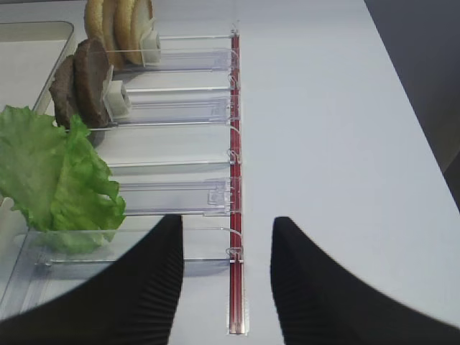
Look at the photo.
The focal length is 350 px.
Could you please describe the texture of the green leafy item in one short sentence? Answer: It has a ruffled, crinkly texture with frilly edges.
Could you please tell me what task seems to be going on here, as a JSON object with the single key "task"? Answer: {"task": "handling burger ingredients, possibly to assemble a burger"}
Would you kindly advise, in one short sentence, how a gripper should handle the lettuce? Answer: Grip it gently with light pressure so that the leaf isn't crushed or torn.
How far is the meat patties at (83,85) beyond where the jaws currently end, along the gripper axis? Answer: 22.6 centimeters
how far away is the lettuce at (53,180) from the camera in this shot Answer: 30.8 centimeters
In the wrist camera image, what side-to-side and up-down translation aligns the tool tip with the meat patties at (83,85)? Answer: left by 13.6 centimeters, up by 1.3 centimeters
